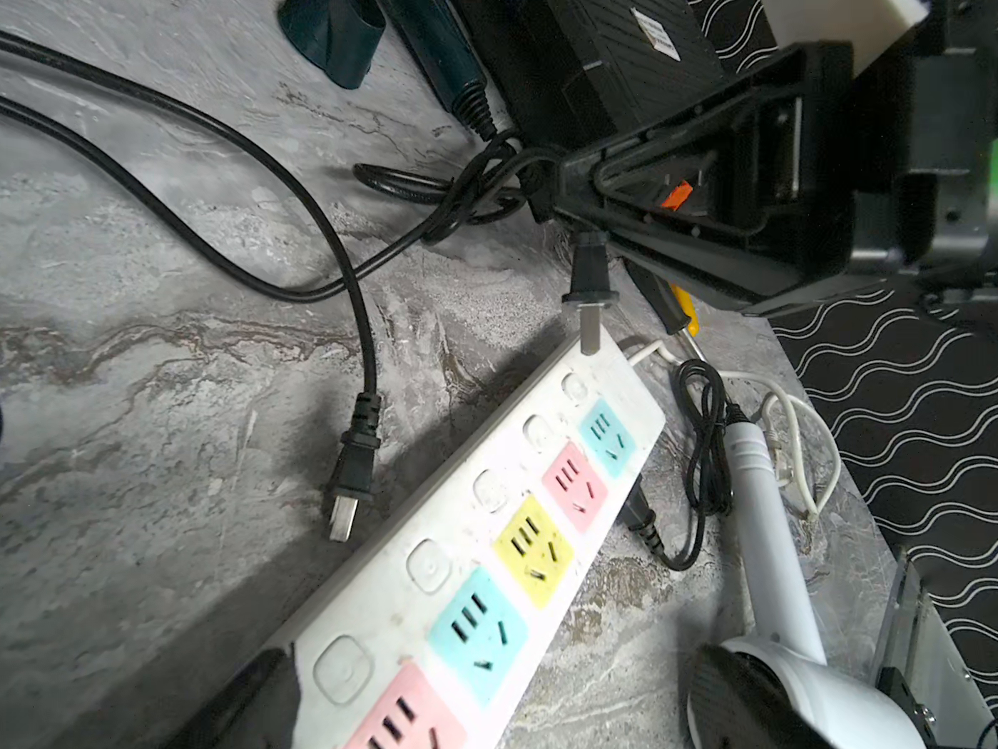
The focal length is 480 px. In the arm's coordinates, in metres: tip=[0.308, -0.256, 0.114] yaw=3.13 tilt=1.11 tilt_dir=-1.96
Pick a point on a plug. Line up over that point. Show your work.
Plug: pixel (353, 474)
Going straight down, the gripper lands at: (357, 683)
Offset right in the image ≈ -0.009 m
Offset up in the image ≈ 0.065 m
Image right, in the arm's axes = (cos(yaw), sin(yaw)) = (cos(3.13), sin(3.13)) = (-1.000, 0.012)
Image up, in the arm's axes = (-sin(yaw), cos(yaw)) = (-0.012, -1.000)
Move = offset right * image right + offset up * image up = -0.009 * (-1.000, 0.012) + 0.065 * (-0.012, -1.000) = (0.008, -0.065) m
Goal = tip + move = (0.308, -0.256) + (0.008, -0.065) = (0.316, -0.321) m
Distance to move = sqrt(0.008^2 + (-0.065)^2) = 0.065 m
Lined up already (within 0.02 m)? 0.065 >= 0.02, so no
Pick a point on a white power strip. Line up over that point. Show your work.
White power strip: pixel (419, 637)
Going straight down, the gripper lands at: (357, 683)
Offset right in the image ≈ 0.020 m
Offset up in the image ≈ 0.013 m
Image right, in the arm's axes = (cos(yaw), sin(yaw)) = (cos(3.13), sin(3.13)) = (-1.000, 0.012)
Image up, in the arm's axes = (-sin(yaw), cos(yaw)) = (-0.012, -1.000)
Move = offset right * image right + offset up * image up = 0.020 * (-1.000, 0.012) + 0.013 * (-0.012, -1.000) = (-0.020, -0.013) m
Goal = tip + move = (0.308, -0.256) + (-0.020, -0.013) = (0.288, -0.269) m
Distance to move = sqrt((-0.020)^2 + (-0.013)^2) = 0.024 m
Lined up already (within 0.02 m)? 0.024 >= 0.02, so no
